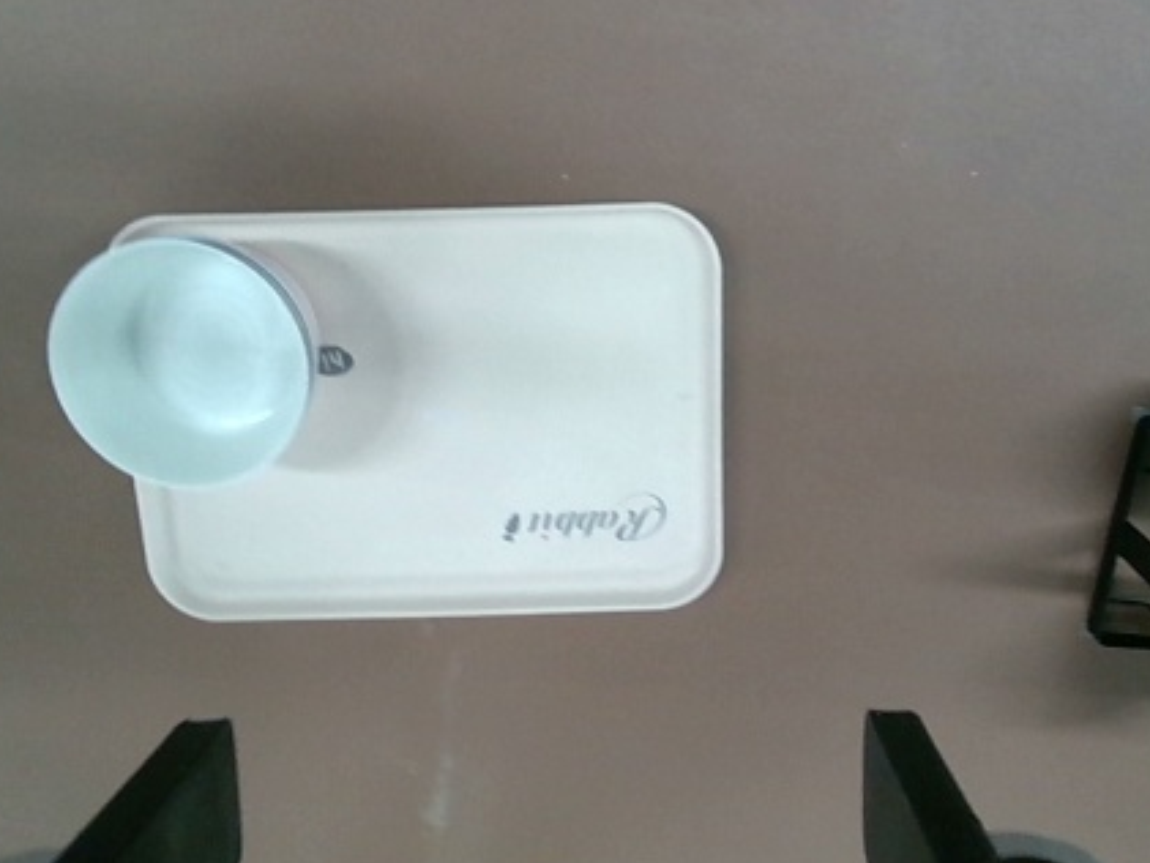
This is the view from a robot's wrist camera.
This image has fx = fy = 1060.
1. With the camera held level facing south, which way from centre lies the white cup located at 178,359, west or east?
East.
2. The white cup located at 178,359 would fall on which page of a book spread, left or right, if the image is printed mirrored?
Right.
